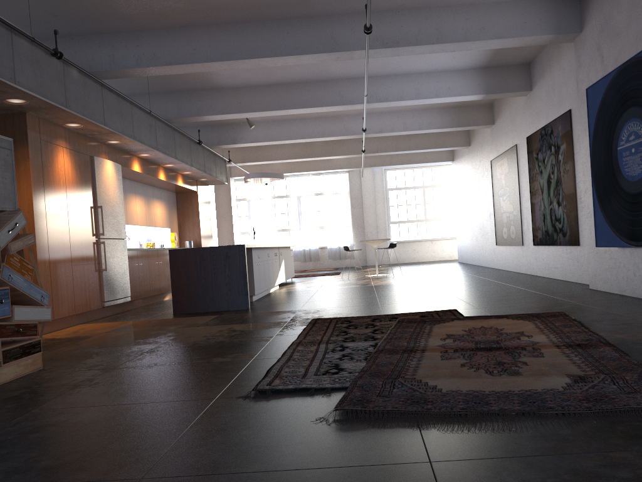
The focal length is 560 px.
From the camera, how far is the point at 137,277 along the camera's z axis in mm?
9728

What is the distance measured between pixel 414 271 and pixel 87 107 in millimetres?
9943

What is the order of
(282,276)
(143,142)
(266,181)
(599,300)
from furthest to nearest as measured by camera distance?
(266,181)
(282,276)
(143,142)
(599,300)

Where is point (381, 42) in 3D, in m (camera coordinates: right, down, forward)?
(0.50, -2.85, 7.53)

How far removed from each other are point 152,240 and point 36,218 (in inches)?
232

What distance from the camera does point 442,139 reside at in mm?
16158

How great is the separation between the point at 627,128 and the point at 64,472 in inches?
254

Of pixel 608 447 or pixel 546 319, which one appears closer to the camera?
pixel 608 447

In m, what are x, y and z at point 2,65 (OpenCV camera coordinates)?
(-3.41, -1.87, 5.54)

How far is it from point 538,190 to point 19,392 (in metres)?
9.05

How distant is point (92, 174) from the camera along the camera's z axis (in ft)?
27.3

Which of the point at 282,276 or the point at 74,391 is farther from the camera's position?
the point at 282,276

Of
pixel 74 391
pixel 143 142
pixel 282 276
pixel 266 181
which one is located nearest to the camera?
pixel 74 391

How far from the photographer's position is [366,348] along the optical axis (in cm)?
432

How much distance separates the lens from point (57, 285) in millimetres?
7151

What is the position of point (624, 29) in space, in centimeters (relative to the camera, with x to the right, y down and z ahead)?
(318, -254, 632)

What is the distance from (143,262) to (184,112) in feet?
9.62

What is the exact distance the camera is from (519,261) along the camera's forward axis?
39.1 ft

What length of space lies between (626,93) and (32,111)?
7.00 metres

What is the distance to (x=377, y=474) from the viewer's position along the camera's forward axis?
2.00 m

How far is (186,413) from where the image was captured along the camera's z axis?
117 inches

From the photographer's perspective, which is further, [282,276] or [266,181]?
[266,181]

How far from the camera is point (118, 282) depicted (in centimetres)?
880
